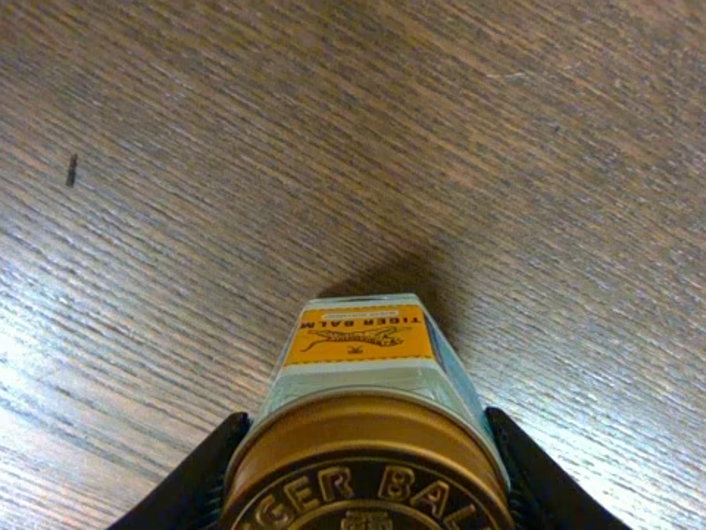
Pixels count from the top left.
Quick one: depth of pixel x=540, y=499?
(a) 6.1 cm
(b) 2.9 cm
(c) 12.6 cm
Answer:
a
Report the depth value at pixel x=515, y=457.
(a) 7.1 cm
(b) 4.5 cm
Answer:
a
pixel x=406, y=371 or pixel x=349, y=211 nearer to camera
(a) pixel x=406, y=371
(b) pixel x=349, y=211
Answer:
a
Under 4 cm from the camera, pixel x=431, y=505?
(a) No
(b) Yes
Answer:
a
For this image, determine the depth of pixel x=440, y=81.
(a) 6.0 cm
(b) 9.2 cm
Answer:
b
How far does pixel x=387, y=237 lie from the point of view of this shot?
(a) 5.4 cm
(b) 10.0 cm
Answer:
b
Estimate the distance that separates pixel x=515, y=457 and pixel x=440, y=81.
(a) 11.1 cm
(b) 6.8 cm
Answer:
b
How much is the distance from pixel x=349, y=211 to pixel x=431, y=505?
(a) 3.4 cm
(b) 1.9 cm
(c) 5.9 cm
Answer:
c
